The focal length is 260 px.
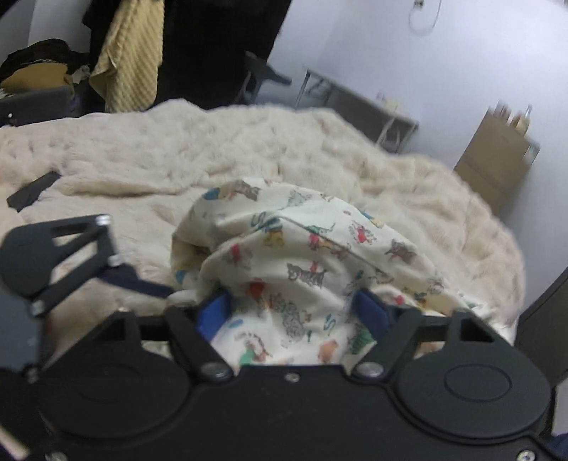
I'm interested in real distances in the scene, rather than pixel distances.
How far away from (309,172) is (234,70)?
1.775m

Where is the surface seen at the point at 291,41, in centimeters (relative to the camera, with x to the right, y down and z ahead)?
(-1.3, -183.0, 202.5)

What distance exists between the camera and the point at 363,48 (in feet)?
6.442

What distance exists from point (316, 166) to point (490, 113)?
3.846ft

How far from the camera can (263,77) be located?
1436 mm

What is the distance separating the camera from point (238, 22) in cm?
155.0

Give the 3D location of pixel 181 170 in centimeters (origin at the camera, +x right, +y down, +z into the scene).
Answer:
(-26.6, -14.8, 57.5)

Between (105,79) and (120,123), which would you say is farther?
(105,79)

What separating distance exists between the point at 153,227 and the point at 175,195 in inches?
5.32

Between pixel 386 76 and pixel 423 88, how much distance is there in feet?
1.233

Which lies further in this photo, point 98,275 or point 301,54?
point 301,54

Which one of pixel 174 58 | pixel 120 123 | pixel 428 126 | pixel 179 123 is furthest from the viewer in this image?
pixel 428 126

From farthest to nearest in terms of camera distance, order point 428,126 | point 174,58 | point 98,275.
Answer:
point 428,126
point 174,58
point 98,275

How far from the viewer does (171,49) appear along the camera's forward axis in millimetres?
1407

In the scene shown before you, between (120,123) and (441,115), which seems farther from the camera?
(441,115)

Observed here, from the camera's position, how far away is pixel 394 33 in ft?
5.534

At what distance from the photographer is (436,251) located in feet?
1.477

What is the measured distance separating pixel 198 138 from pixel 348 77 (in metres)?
2.071

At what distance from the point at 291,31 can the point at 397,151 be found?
1.506 m

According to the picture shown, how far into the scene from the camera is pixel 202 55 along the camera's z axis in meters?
1.603

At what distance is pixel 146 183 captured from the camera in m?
0.477

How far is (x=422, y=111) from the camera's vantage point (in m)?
1.719

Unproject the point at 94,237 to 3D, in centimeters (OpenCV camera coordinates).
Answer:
(-14.5, 0.3, 15.2)
